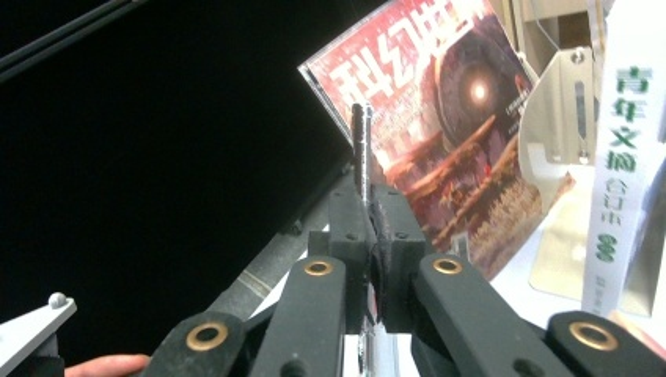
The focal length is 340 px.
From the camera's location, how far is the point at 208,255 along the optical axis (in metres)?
1.248

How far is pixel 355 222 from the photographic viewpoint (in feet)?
0.282

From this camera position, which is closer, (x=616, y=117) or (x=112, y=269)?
(x=616, y=117)

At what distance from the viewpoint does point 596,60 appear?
0.272m

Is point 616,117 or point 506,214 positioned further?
point 506,214

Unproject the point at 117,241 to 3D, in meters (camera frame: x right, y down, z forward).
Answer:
(-0.650, 0.157, 1.024)

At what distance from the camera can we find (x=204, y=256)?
1242 mm

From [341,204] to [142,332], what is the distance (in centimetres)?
131.6

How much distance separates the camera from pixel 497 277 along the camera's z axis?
332 mm

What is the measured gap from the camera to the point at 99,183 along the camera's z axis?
3.147ft

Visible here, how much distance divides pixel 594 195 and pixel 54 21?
1.126 meters

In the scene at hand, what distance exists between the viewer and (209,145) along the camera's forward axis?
1159 mm

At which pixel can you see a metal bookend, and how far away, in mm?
[559, 118], 327 mm

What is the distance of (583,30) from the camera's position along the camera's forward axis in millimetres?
1540

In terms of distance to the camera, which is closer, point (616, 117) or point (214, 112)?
point (616, 117)

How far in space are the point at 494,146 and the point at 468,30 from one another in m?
0.103

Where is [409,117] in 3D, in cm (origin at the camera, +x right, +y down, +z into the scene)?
(6.1, -5.7, 27.1)

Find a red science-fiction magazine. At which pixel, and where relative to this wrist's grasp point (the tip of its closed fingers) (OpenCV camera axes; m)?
(440,118), offset (0.081, -0.065, 0.171)

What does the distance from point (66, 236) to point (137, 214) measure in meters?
0.182
